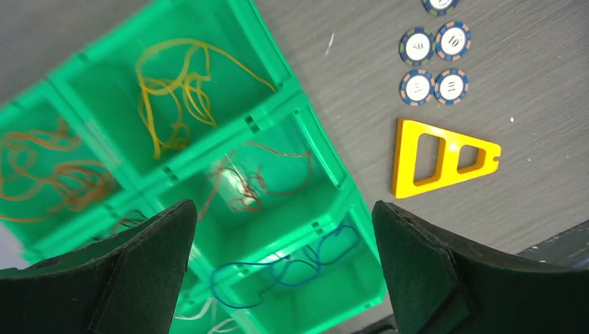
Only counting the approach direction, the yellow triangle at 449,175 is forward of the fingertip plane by 0.144 m.
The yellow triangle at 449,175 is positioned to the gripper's right.
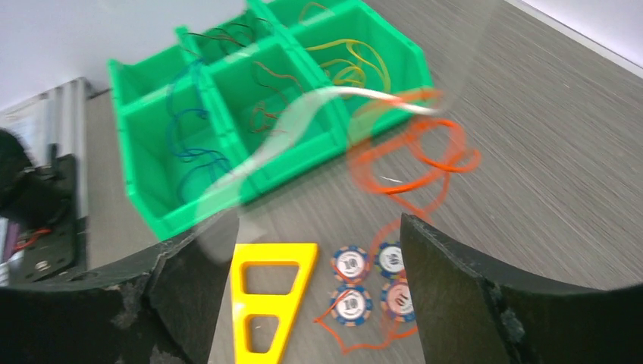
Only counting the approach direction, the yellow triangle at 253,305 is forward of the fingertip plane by 0.029 m.
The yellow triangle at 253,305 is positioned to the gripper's left.
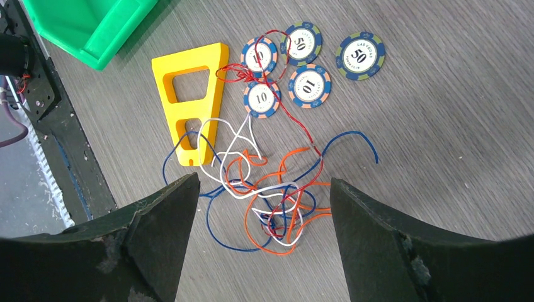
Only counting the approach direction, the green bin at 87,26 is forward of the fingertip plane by 0.260 m.
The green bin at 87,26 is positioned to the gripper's left.
